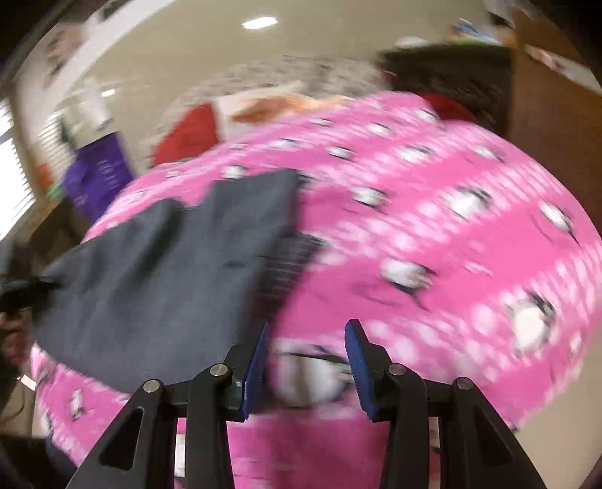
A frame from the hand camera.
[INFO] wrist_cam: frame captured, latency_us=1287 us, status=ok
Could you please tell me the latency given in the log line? 1287 us
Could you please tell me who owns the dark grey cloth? I can't tell from the photo.
Tell which is farther away: the pink blanket near [433, 226] or the spot at [298, 392]. the pink blanket near [433, 226]
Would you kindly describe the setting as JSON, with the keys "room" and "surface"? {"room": "bedroom", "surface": "bed with a pink patterned cover"}
What is the distance between the camera and the red cushion near [188, 135] (centimetres)? about 83.8 centimetres
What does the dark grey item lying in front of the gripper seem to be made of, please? Fabric of some kind.
Given the spot at [441, 137] and the spot at [356, 242], return the one closer to the camera. the spot at [356, 242]
I'm checking: the spot at [460, 180] further than 10 centimetres from the camera? yes
